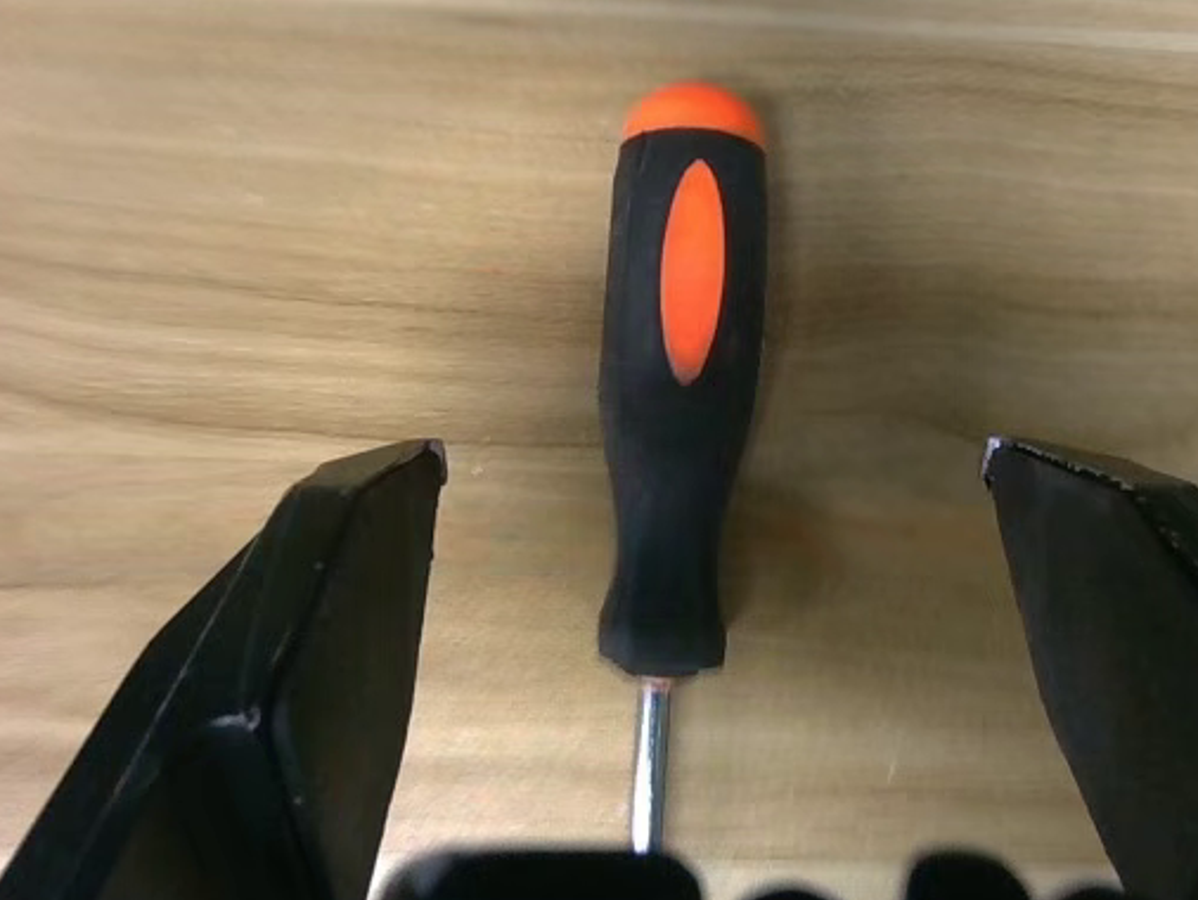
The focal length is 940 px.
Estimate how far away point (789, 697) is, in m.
0.147
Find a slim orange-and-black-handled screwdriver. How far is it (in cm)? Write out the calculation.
Location: (678, 387)
Edges: (608, 463), (735, 472)
Size in the image = sqrt((735 - 608)^2 + (472 - 463)^2) = 127 px
Actual size ≈ 1.9 cm
Depth = focal length * actual size / size in the image = 940 * 1.9 / 127 = 14.1 cm
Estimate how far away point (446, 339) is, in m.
0.156
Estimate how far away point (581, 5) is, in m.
0.167
